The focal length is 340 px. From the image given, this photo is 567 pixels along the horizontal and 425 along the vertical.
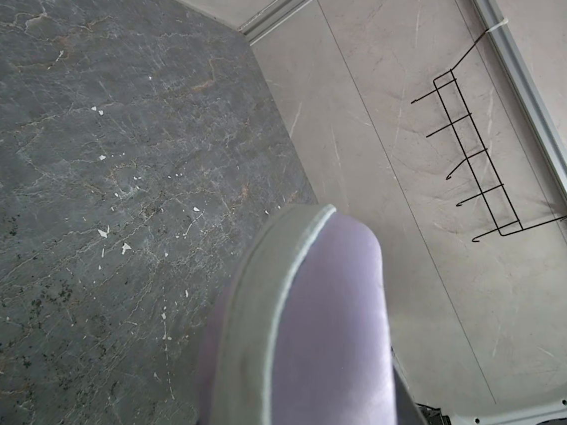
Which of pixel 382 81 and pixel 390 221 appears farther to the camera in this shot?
pixel 390 221

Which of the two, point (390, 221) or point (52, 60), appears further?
point (390, 221)

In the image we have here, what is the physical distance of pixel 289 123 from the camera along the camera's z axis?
0.837m

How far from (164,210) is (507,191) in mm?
654

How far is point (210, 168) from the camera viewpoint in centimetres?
49.4

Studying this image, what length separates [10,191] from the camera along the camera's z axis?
27.8 centimetres

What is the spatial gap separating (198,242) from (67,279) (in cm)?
15.1

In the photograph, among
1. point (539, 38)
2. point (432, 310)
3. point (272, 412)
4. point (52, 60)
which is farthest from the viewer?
point (432, 310)

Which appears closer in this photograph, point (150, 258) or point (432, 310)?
point (150, 258)

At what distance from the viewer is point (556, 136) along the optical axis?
0.589 m

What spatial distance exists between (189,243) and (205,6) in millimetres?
491

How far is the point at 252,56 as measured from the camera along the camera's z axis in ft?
2.512

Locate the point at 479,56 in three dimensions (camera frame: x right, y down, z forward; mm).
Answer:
(400, -298, 633)

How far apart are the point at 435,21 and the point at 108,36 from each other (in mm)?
611

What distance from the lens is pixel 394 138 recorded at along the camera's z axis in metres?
0.737

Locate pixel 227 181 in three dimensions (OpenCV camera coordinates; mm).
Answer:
(-83, -47, 517)

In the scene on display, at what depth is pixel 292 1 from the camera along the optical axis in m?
0.744

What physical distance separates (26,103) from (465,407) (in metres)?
0.951

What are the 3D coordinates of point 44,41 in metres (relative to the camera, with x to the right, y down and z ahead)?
(-0.237, -0.162, 0.343)

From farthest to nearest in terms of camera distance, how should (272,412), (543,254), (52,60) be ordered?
(543,254) → (52,60) → (272,412)

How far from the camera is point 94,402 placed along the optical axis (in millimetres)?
279

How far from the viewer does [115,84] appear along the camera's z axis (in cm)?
40.1

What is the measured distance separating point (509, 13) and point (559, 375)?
0.699m
